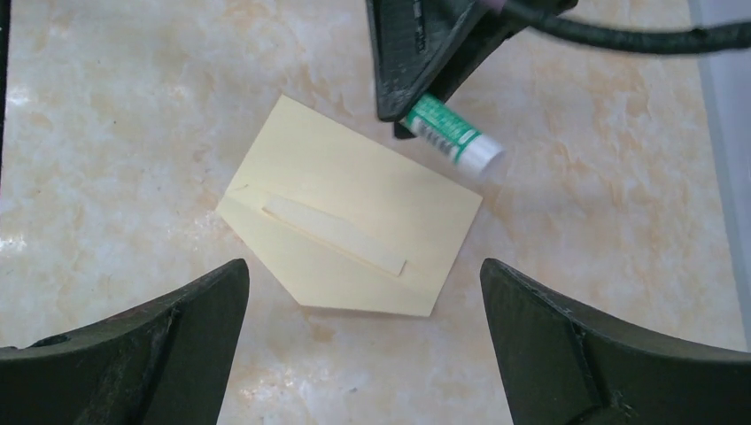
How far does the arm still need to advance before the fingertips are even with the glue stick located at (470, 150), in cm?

about 5.2 cm

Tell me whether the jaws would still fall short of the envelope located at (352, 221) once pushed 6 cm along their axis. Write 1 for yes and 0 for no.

1

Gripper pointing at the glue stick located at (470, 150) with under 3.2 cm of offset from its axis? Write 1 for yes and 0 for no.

0

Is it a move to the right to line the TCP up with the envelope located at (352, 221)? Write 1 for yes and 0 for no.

0

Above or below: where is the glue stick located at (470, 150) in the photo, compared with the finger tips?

above

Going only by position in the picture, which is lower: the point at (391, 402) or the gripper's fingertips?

the point at (391, 402)

